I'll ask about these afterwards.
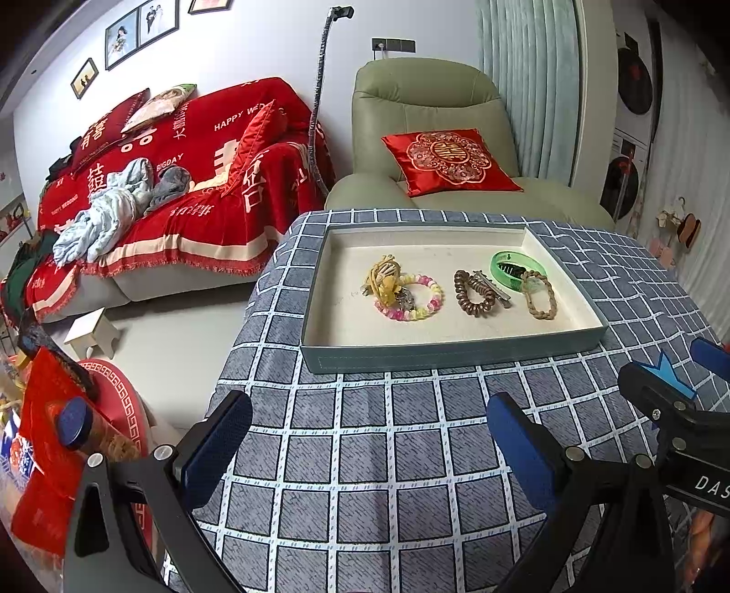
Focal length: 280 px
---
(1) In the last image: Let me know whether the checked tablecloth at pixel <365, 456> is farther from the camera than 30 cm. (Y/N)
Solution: N
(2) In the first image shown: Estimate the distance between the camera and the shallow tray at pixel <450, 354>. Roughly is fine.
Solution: 21 cm
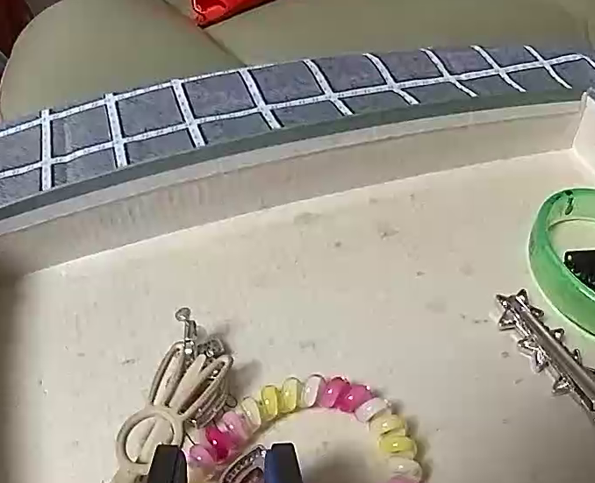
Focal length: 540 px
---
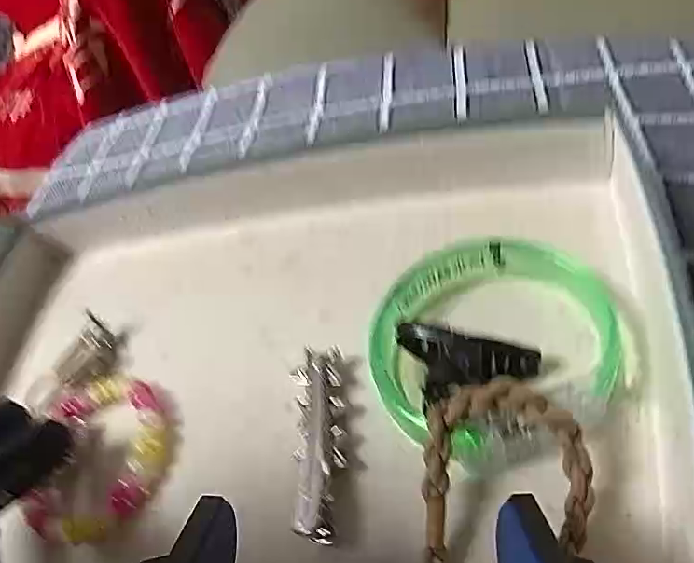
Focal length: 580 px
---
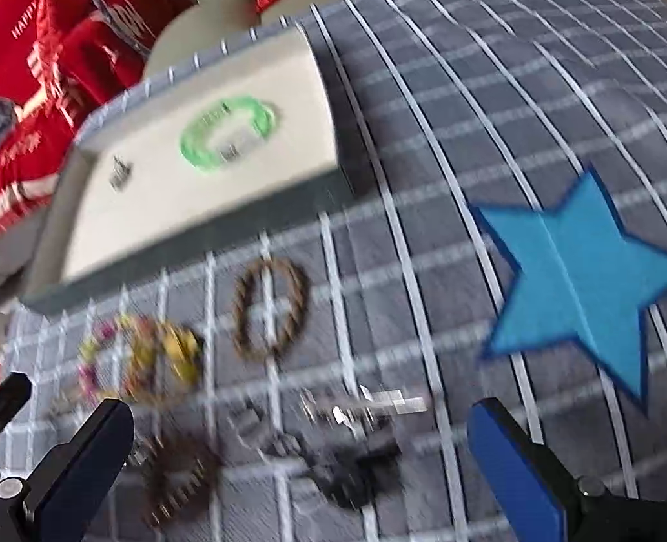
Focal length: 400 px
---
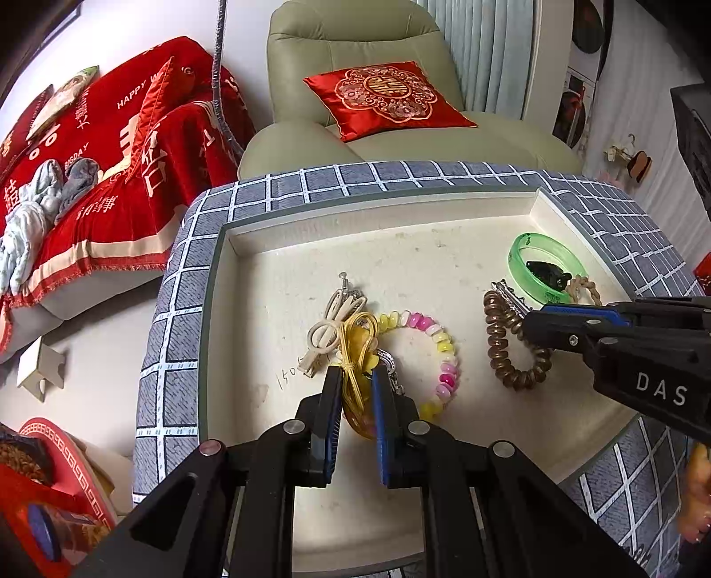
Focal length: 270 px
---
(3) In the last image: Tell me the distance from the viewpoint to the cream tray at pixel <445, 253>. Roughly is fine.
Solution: 20 cm
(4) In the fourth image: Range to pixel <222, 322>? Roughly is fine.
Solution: 22 cm
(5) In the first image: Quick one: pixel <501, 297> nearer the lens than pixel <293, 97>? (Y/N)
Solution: Y
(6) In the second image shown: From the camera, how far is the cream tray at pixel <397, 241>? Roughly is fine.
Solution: 20 cm
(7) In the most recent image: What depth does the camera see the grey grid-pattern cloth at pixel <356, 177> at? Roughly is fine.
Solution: 28 cm
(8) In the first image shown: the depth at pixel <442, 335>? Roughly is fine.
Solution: 25 cm
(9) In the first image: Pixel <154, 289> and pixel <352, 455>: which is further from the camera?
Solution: Pixel <154, 289>
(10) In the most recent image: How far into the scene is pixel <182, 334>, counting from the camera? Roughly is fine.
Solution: 16 cm
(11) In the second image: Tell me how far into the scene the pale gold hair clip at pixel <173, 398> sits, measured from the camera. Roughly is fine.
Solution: 14 cm
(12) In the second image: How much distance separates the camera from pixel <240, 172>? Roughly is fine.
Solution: 20 cm
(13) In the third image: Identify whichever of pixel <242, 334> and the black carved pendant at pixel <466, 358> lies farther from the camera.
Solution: Pixel <242, 334>
